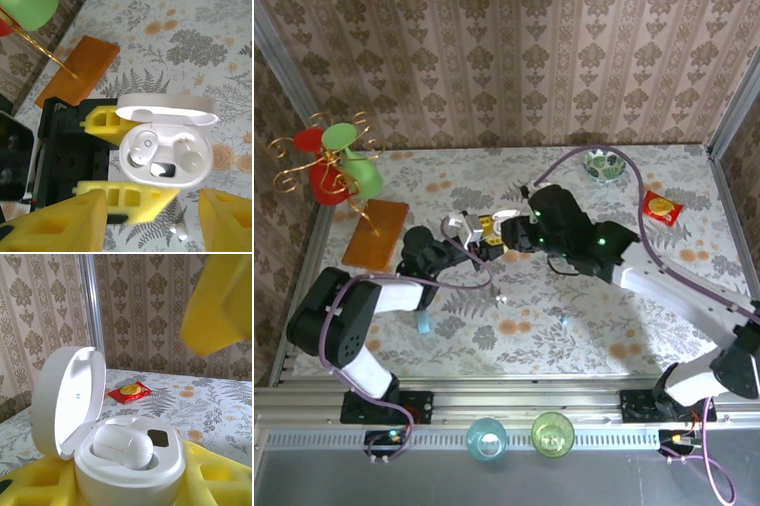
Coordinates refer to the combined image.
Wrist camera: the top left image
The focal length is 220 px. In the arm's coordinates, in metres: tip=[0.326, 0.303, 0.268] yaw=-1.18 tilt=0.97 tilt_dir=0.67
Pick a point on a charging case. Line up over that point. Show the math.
Charging case: at (165, 173)
Where the gripper would land: (220, 220)
Offset right in the picture: about -0.006 m
Offset up in the picture: about 0.020 m
Picture right, in the arm's axes = (cos(yaw), sin(yaw)) = (cos(-1.18), sin(-1.18)) = (0.381, -0.925)
Picture up, in the arm's axes = (-sin(yaw), cos(yaw)) = (0.925, 0.381)
Move = offset right * picture right + offset up * picture up = -0.006 * (0.381, -0.925) + 0.020 * (0.925, 0.381) = (0.016, 0.013) m
Goal = tip + move = (0.326, 0.303) + (0.016, 0.013) = (0.342, 0.316) m
Distance to move = sqrt(0.016^2 + 0.013^2) = 0.021 m
Lined up to begin with (within 0.02 m)? 0.021 >= 0.02, so no
